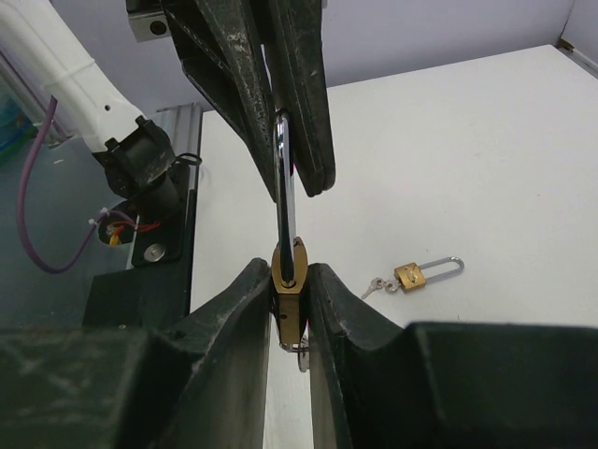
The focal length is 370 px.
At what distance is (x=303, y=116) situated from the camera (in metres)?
0.103

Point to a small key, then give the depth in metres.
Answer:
(374, 285), 0.430 metres

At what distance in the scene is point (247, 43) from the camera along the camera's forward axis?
97mm

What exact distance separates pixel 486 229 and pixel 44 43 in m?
0.536

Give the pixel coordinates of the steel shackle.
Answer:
(285, 168)

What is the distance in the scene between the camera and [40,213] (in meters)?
0.598

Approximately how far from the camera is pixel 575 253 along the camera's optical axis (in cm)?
42.2

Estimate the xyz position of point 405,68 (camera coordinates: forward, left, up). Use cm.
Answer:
(74.9, -22.3, 31.3)

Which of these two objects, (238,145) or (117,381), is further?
(238,145)

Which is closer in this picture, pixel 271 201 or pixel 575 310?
pixel 575 310

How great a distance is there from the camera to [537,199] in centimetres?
47.9

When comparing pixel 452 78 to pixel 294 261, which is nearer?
pixel 294 261

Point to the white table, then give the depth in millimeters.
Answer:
(467, 168), 532 millimeters

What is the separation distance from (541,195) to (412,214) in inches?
6.79

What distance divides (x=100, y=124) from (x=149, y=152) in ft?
0.204

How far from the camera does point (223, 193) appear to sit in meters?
0.571

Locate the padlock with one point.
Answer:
[291, 301]

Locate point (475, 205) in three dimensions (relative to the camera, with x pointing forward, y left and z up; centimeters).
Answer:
(48.7, -23.8, 2.2)

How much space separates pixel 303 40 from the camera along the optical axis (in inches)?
3.86

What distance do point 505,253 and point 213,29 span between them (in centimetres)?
44.2

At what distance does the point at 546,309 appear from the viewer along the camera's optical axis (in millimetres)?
386
